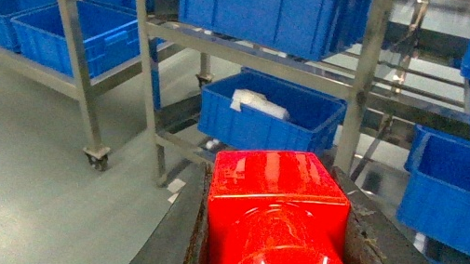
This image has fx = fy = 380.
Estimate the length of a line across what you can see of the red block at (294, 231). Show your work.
True size ~ 2.8 cm
Opposite edges: (208, 231), (344, 231)
Size in pixels = 344 - 208 = 136 px
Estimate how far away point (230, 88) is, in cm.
143.0
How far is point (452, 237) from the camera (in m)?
0.96
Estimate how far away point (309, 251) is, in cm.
6.7
